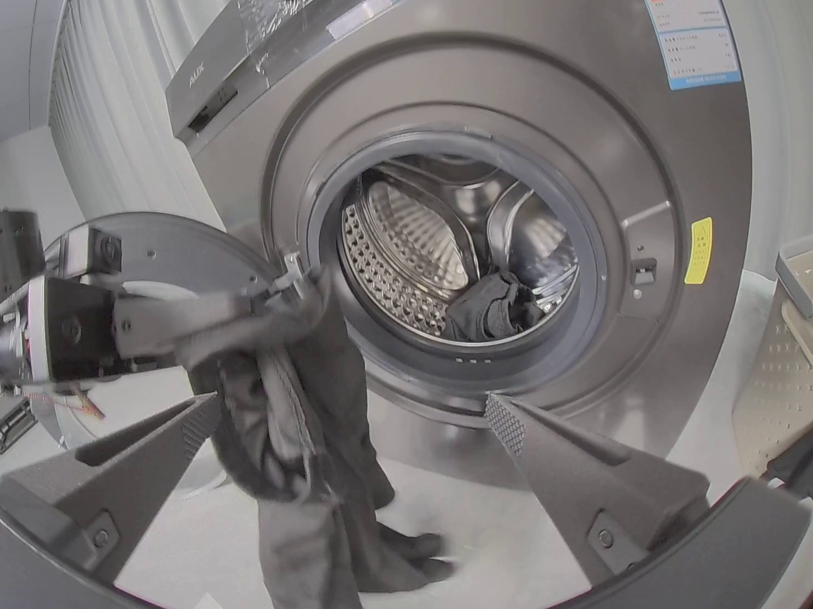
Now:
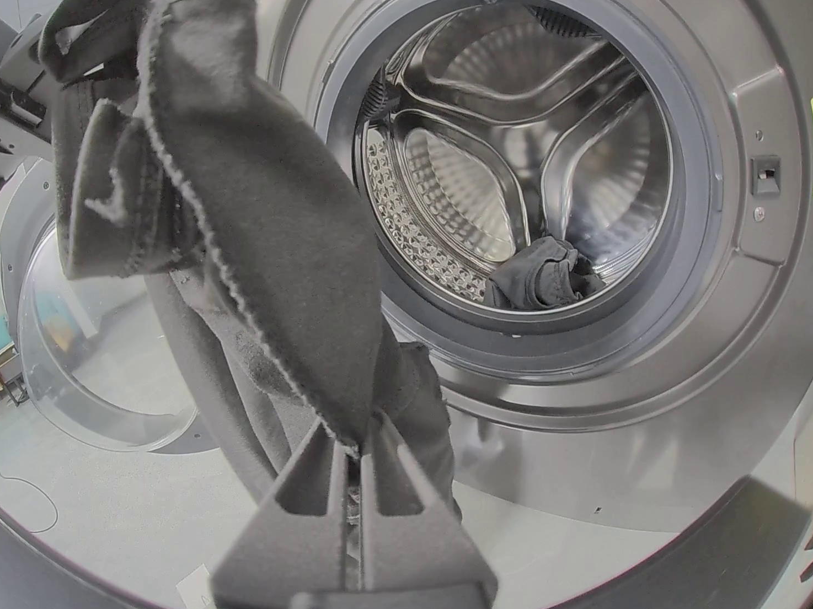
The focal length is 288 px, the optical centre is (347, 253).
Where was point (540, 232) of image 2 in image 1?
[487, 265]
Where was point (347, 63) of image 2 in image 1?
[335, 185]
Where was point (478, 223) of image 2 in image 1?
[435, 257]
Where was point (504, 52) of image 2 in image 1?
hidden
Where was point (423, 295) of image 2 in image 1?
[399, 337]
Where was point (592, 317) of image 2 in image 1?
[524, 348]
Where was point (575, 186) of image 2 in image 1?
[514, 229]
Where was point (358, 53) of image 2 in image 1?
[344, 181]
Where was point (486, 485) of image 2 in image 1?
[465, 473]
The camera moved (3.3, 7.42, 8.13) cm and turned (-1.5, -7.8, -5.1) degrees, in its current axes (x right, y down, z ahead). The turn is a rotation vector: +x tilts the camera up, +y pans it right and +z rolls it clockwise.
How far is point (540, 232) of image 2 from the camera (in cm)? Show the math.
In image 1: (487, 265)
Lens distortion: too large to triangulate
Estimated depth ≈ 41.1 cm
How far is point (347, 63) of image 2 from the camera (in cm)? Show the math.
In image 1: (335, 185)
Lens distortion: too large to triangulate
Estimated depth ≈ 20.0 cm
